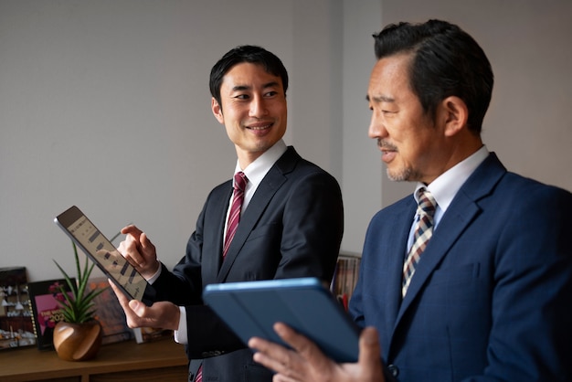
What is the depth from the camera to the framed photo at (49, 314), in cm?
298.2
